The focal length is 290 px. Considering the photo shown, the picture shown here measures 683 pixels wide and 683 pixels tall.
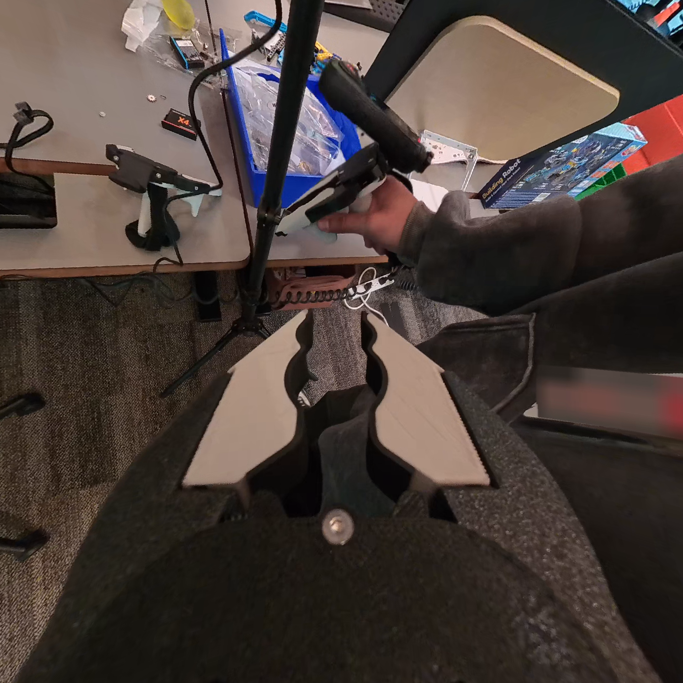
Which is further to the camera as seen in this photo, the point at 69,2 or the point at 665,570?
the point at 69,2

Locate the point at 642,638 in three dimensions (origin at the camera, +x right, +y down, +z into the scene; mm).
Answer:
(127, 126, 121)

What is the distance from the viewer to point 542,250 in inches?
10.43

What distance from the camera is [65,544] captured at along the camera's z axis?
32.99 inches

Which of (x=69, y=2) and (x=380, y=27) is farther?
(x=380, y=27)

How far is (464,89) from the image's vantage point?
455 mm

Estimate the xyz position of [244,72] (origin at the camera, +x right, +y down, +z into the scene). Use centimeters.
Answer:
(-17.3, -47.7, 50.8)

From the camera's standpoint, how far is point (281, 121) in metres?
0.266

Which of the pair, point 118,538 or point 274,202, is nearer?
point 118,538

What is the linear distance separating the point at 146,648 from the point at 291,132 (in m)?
0.342

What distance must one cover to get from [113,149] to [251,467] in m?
0.534

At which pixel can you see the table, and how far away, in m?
[92,229], 0.440 m

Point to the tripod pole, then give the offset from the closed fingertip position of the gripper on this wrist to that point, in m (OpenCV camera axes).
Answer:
(275,166), offset (-0.072, -0.176, 0.158)

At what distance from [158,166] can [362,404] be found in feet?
1.433

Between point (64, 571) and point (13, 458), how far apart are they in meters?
0.361

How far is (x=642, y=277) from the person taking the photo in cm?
19.1

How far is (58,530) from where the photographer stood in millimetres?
840

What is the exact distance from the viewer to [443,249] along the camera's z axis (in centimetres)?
30.4

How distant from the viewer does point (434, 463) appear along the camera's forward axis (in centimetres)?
6.7
